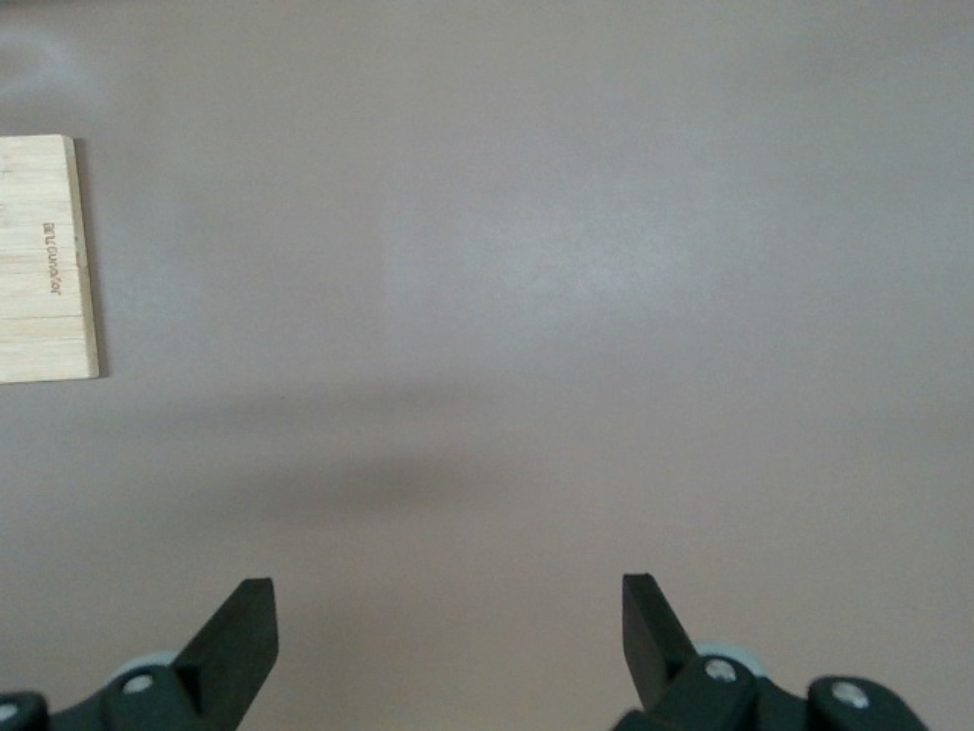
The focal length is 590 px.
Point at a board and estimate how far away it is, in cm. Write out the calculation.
Pixel: (46, 290)
Edges: (49, 136), (49, 379)
Size in pixels = 379 − 136 = 243 px
True size ≈ 23.5 cm
Depth = focal length × true size / size in pixels = 590 × 23.5 / 243 = 57.1 cm
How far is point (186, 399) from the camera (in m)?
0.60
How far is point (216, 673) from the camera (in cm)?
11.7
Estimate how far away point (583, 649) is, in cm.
62.4
